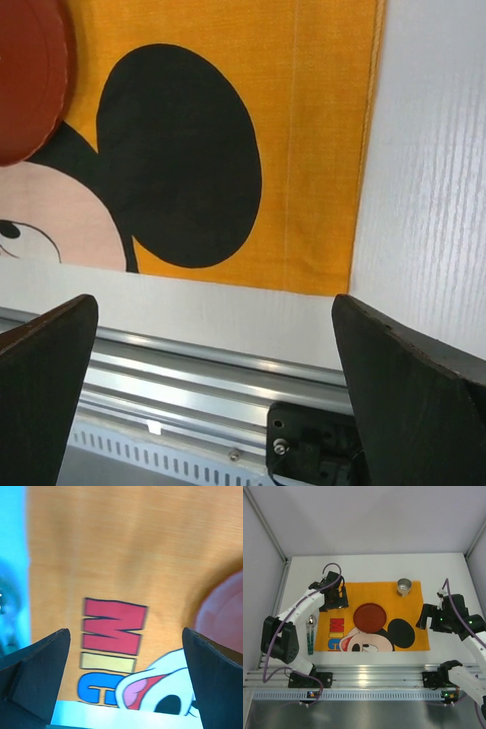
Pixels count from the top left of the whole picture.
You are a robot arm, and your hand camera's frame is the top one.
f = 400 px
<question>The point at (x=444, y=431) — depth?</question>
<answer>Looks like 7.8 centimetres.</answer>
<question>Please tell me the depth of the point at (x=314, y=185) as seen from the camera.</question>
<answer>Estimated at 27.0 centimetres.</answer>
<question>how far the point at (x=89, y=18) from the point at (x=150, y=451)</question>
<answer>Straight line: 39.0 centimetres.</answer>
